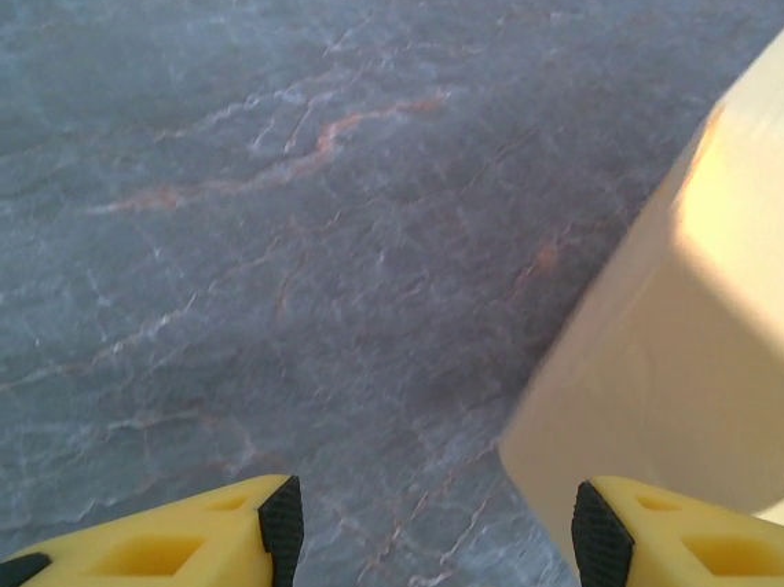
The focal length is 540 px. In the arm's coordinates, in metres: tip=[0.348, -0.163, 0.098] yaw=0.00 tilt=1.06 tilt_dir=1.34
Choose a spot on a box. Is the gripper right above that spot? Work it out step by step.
Box: pixel (715, 315)
Where the gripper would land: (334, 558)
Offset right in the image: about 0.043 m
Offset up in the image: about 0.030 m
Image right, in the arm's axes = (cos(yaw), sin(yaw)) = (cos(0.00), sin(0.00)) = (1.000, 0.000)
Image up, in the arm's axes = (-sin(yaw), cos(yaw)) = (0.000, 1.000)
Move = offset right * image right + offset up * image up = 0.043 * (1.000, 0.000) + 0.030 * (0.000, 1.000) = (0.043, 0.030) m
Goal = tip + move = (0.348, -0.163) + (0.043, 0.030) = (0.391, -0.133) m
Distance to move = sqrt(0.043^2 + 0.030^2) = 0.052 m
Lined up (within 0.02 m)? 0.052 >= 0.02, so no
